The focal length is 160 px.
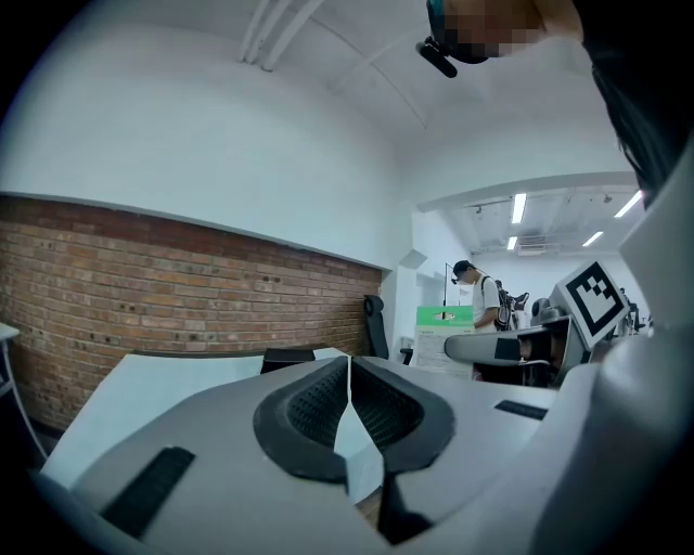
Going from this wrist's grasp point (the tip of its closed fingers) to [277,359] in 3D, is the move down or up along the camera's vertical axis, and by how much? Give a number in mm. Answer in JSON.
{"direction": "down", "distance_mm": 318}

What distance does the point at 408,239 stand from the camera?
147.1 cm

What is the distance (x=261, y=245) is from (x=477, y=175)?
1.851 metres

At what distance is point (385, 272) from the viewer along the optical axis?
1.626 metres

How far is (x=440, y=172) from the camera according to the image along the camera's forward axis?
1368mm

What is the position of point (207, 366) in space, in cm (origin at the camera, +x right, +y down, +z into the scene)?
(-62.6, 40.0, 54.4)

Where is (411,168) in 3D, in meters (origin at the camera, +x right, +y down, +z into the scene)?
(0.734, -1.259, 1.612)

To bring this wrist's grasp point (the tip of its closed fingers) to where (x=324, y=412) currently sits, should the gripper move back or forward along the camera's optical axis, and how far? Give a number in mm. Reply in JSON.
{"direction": "back", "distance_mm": 32}

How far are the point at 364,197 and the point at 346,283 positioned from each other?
75.3 cm

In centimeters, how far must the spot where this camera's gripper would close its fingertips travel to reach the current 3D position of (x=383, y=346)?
134.3

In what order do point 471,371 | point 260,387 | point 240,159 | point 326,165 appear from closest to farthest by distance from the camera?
point 260,387
point 471,371
point 240,159
point 326,165

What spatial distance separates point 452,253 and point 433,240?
1.254 m

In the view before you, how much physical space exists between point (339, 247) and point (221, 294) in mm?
783

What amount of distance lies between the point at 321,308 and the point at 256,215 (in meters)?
0.746

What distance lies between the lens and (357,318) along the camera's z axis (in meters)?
1.415

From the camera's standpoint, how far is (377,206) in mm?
1435

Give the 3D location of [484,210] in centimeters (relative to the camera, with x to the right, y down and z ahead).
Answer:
(299.6, -147.2, 283.7)

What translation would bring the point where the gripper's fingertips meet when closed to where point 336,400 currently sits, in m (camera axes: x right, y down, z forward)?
(-0.015, 0.025, -0.020)

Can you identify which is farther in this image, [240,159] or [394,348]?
[394,348]

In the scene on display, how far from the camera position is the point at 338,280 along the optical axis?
4.234 feet

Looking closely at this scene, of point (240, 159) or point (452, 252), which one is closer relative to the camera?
point (240, 159)

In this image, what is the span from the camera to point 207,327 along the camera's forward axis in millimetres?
681

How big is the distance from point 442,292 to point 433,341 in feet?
9.621

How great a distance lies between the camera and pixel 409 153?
1645mm

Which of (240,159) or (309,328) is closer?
(240,159)

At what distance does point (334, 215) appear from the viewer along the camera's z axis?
43.22 inches

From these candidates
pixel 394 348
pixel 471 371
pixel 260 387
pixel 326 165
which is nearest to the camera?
pixel 260 387
